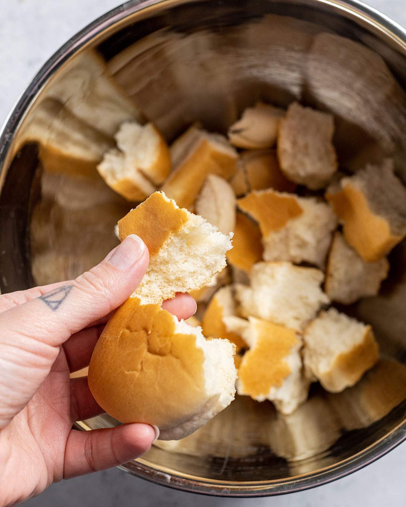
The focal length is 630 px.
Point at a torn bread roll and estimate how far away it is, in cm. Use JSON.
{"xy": [157, 338], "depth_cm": 21.3}
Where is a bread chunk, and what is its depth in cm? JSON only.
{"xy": [307, 147], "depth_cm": 32.4}
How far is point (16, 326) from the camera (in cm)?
21.7
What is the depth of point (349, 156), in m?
0.331
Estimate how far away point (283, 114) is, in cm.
33.2
